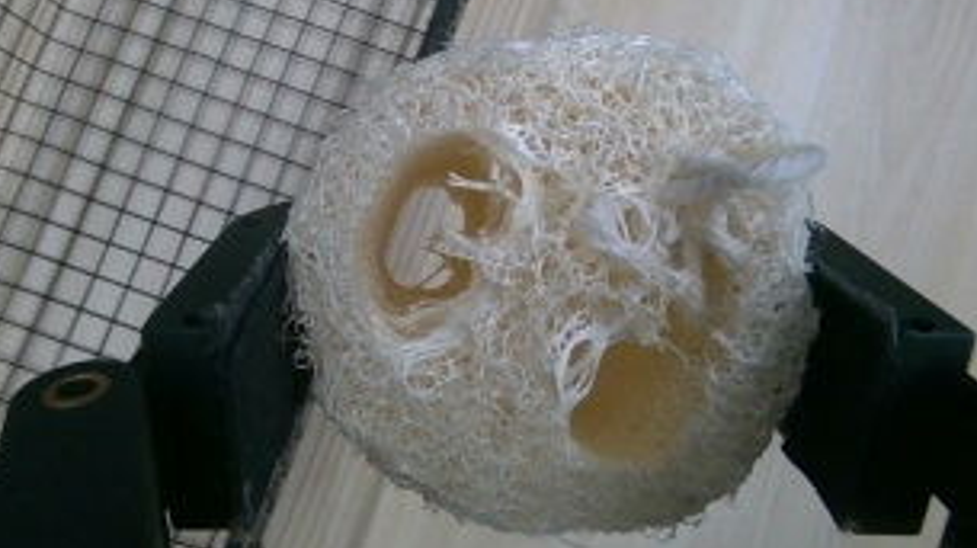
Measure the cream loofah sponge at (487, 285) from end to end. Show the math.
Physical size ≈ 5.9 cm
Edge pixels: (293, 285), (805, 285)
Size in pixels = 805 - 293 = 512 px
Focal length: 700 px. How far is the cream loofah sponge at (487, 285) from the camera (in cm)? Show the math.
Distance from the camera = focal length × physical size / size in pixels = 700 × 5.9 / 512 = 8.1 cm
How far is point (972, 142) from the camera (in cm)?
27.6
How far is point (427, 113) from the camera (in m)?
0.079
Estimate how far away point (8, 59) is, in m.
0.265
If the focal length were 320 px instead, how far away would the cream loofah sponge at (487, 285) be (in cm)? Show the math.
Distance from the camera = focal length × physical size / size in pixels = 320 × 5.9 / 512 = 3.7 cm
